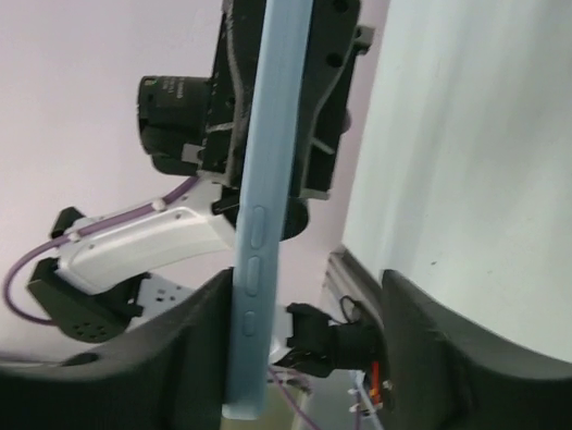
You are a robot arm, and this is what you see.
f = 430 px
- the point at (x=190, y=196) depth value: 380 mm.
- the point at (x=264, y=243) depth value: 128 mm.
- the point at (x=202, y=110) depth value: 298 mm.
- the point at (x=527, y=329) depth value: 325 mm.
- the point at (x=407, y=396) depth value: 109 mm.
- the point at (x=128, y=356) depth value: 75 mm.
